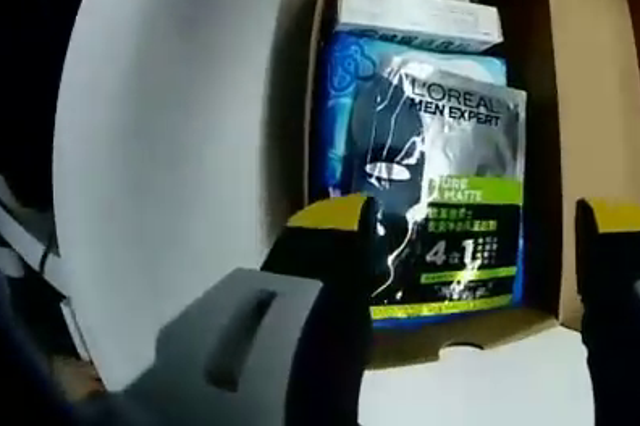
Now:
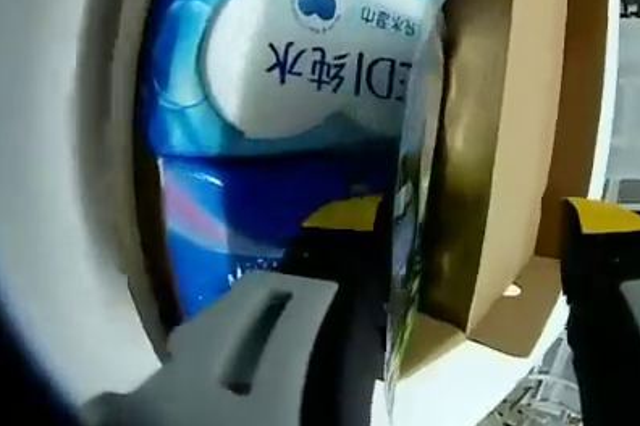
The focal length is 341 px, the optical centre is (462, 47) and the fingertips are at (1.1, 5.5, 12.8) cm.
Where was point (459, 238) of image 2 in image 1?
[546, 244]
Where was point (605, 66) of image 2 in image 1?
out of view
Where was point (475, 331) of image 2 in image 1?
[568, 319]
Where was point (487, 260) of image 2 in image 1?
[567, 260]
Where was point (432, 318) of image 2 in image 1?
[530, 308]
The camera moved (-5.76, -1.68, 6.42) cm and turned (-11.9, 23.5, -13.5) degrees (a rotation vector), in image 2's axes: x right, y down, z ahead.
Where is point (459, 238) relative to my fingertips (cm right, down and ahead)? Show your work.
Match in image 1: (546, 244)
Lens distortion: too large to triangulate
Estimated depth ≈ 17.2 cm
Right of the camera ≈ -0.1 cm
Down from the camera ≈ 10.9 cm
Offset = (right, down, depth) - fingertips = (-0.1, 10.9, 17.2) - (1.1, 5.5, 12.8) = (-1.2, 5.4, 4.4) cm
Would closing now pinch that exact spot? no
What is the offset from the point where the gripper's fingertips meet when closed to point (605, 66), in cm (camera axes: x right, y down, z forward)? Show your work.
Match in image 1: out of view, so can't triangulate
Estimated depth ≈ 30.1 cm
Right of the camera ≈ 13.5 cm
Down from the camera ≈ 1.8 cm
Offset = (right, down, depth) - fingertips = (13.5, 1.8, 30.1) - (1.1, 5.5, 12.8) = (12.4, -3.7, 17.3) cm
Would closing now pinch that exact spot? no
